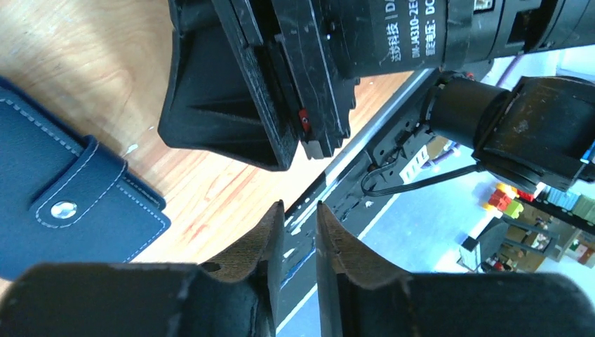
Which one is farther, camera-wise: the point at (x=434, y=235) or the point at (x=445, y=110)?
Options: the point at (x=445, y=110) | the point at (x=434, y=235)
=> the point at (x=434, y=235)
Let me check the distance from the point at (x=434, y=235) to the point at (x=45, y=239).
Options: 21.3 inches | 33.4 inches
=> 21.3 inches
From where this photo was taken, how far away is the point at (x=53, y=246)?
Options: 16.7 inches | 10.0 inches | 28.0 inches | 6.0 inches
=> 6.0 inches
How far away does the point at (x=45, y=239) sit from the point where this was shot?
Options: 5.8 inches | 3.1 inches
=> 5.8 inches
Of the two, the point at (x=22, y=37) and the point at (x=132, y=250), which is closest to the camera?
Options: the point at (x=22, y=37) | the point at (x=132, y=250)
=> the point at (x=22, y=37)
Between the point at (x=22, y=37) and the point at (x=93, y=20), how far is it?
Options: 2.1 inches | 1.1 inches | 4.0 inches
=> 1.1 inches
